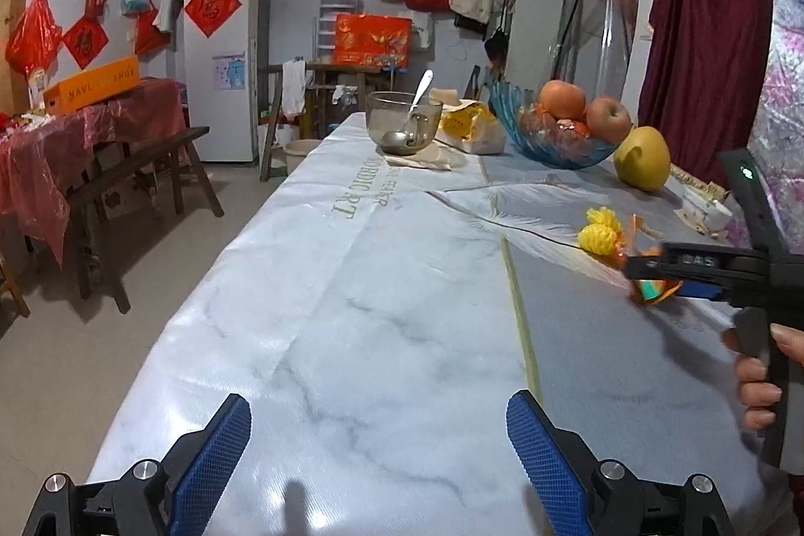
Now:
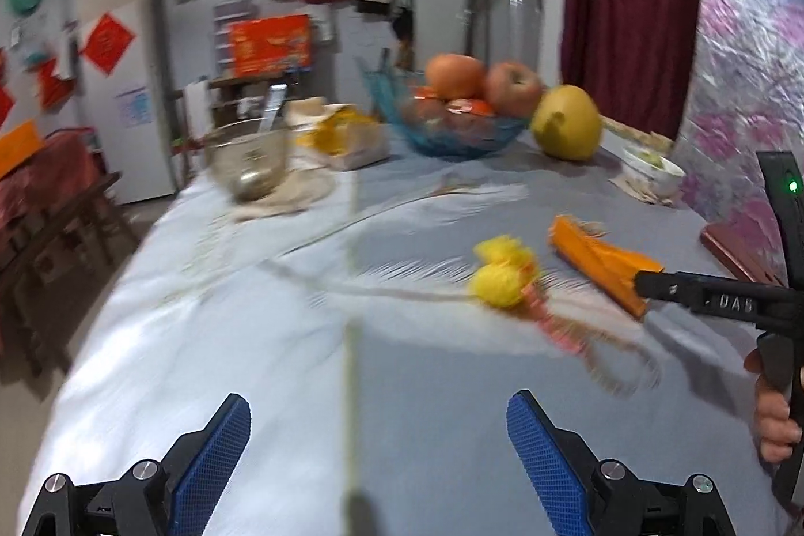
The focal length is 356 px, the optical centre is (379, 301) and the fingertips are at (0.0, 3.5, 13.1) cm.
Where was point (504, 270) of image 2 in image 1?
[604, 228]
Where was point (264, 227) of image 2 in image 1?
[416, 173]
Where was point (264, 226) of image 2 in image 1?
[416, 172]
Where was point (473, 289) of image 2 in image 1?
[580, 241]
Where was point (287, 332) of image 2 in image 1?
[457, 236]
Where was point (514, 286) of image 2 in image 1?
[609, 239]
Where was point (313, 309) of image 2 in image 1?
[473, 227]
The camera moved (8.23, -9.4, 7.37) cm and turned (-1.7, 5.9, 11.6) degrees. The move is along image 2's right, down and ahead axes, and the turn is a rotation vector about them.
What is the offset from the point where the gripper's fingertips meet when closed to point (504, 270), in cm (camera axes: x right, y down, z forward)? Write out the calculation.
Same point in image 1: (604, 228)
Lens distortion: too large to triangulate
Depth ≈ 22.1 cm
Right of the camera ≈ 8.1 cm
Down from the camera ≈ -2.0 cm
From the fingertips = (right, down, depth) - fingertips = (8.1, -2.0, 22.1) - (0.0, 3.5, 13.1) = (8.1, -5.5, 9.0) cm
Would closing now pinch that exact spot? no
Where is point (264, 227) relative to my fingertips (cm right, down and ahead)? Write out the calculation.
Same point in image 1: (416, 173)
Lens distortion: too large to triangulate
Depth ≈ 32.6 cm
Right of the camera ≈ -11.2 cm
Down from the camera ≈ -7.1 cm
From the fingertips = (right, down, depth) - fingertips = (-11.2, -7.1, 32.6) - (0.0, 3.5, 13.1) = (-11.2, -10.6, 19.5) cm
Would closing now pinch that exact spot? no
